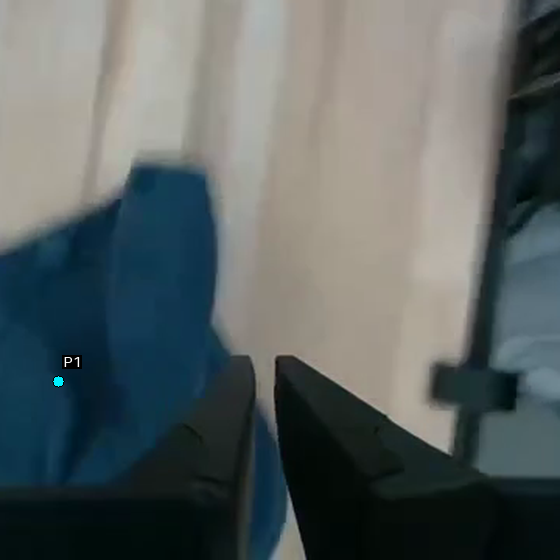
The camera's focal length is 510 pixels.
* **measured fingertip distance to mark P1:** 6 inches.
